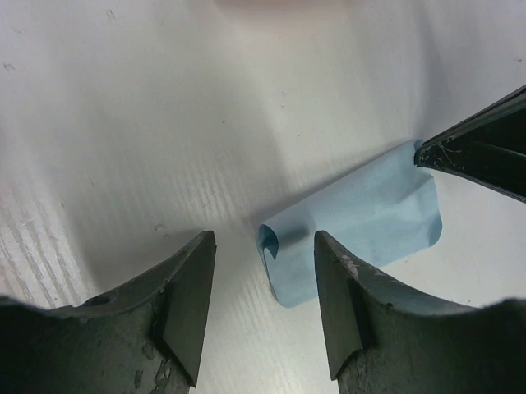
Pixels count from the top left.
The lateral shift required before the jaws line up with the light-blue cloth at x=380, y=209 is 0.073 m to the right.
To be level with the light-blue cloth, the gripper must still advance 0.040 m.
